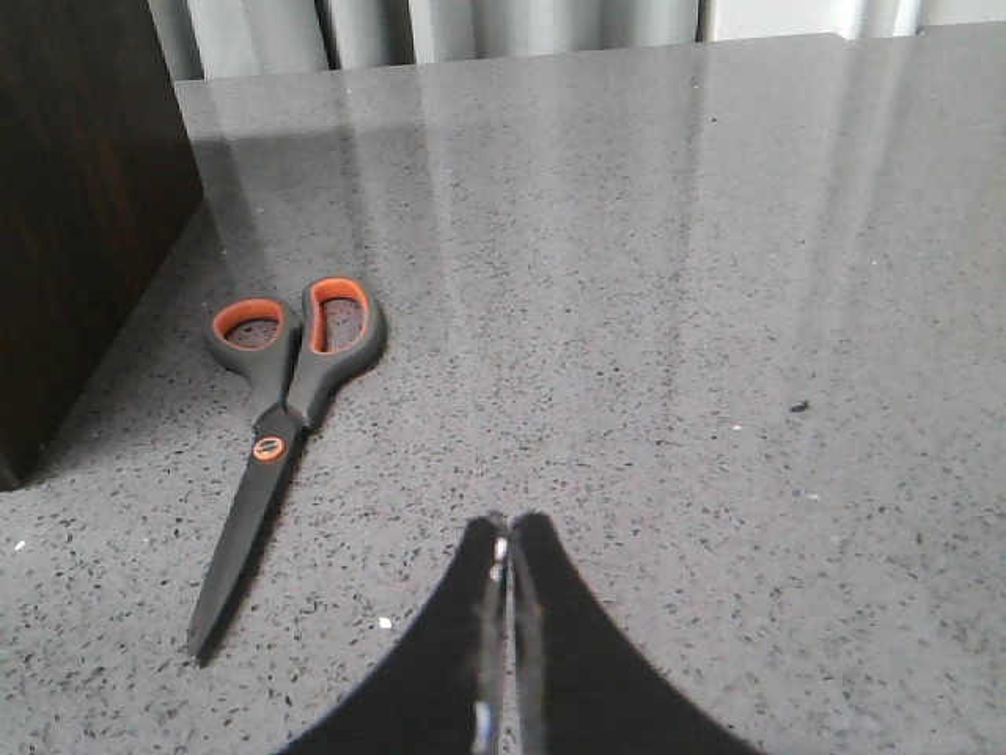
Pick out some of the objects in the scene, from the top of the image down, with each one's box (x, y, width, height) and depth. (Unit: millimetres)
- dark brown wooden box: [0, 0, 201, 489]; 347 mm
- gray scissors: [187, 277, 198, 384]; 312 mm

